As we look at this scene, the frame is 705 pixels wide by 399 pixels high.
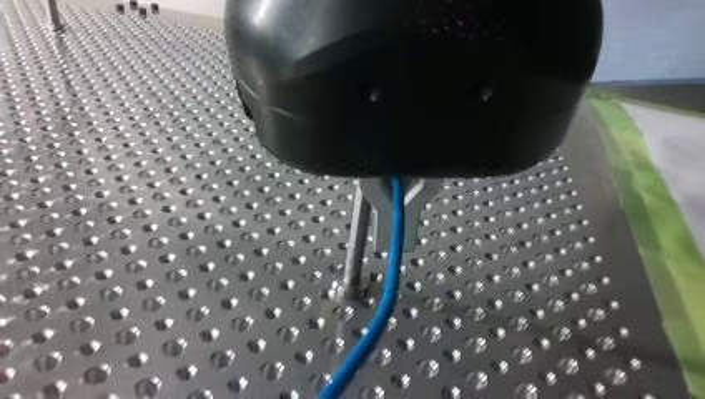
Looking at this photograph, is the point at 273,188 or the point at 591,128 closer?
the point at 273,188

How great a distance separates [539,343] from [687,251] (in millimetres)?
152

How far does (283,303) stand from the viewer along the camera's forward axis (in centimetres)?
23.0

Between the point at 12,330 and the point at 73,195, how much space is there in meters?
0.10

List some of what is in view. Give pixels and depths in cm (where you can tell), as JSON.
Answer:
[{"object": "thin upright post", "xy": [356, 250], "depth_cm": 22.9}, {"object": "cable", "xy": [391, 275]}]

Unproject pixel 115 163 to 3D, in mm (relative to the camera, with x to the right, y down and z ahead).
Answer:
(-151, -32, 315)

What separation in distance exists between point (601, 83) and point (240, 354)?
0.56 m

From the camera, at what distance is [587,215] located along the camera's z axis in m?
0.33

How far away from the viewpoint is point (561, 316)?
0.25 metres

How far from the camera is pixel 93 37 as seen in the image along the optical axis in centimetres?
52.4

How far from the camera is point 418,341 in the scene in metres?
0.22

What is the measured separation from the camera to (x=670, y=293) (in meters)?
0.27

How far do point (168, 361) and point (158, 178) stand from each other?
0.14 m

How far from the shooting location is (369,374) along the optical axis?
0.661 ft

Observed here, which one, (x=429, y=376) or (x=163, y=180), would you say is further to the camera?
(x=163, y=180)

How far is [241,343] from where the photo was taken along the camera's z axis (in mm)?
207

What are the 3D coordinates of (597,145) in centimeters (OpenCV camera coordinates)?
(20.9, -6.1, 44.4)
